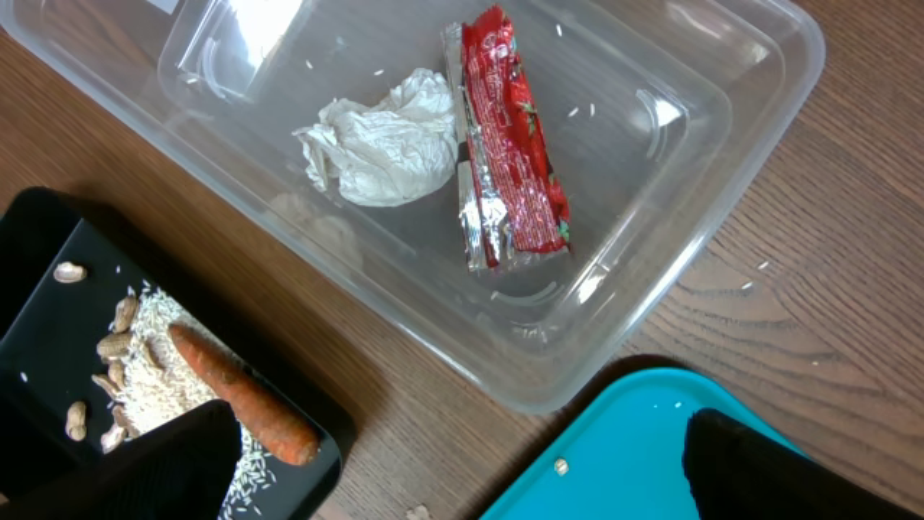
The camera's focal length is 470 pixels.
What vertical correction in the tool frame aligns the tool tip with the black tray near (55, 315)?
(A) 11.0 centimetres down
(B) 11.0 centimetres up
A
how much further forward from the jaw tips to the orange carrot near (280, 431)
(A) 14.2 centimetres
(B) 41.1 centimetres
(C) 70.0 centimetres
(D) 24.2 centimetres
A
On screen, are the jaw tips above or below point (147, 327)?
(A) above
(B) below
B
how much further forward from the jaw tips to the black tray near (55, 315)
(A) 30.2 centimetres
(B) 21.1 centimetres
B
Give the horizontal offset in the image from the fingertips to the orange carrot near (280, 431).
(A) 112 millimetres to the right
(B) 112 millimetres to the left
B
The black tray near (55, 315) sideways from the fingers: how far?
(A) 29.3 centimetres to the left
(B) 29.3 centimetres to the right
A
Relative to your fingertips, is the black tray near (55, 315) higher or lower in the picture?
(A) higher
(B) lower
A
